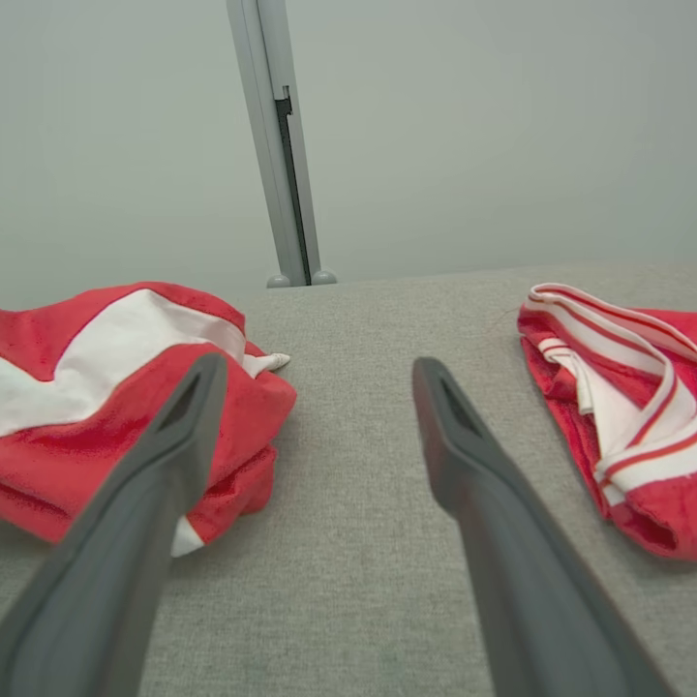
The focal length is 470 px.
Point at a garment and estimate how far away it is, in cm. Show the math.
Location: (23, 403)
Edge pixels: (45, 538), (71, 298)
Size in the image = sqrt((71 - 45)^2 + (538 - 298)^2) = 241 px
Physical size: about 10.1 cm
Distance from the camera = focal length * physical size / size in the image = 470 * 10.1 / 241 = 19.7 cm
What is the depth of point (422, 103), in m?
0.588
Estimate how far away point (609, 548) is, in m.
0.188
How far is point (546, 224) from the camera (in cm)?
65.4
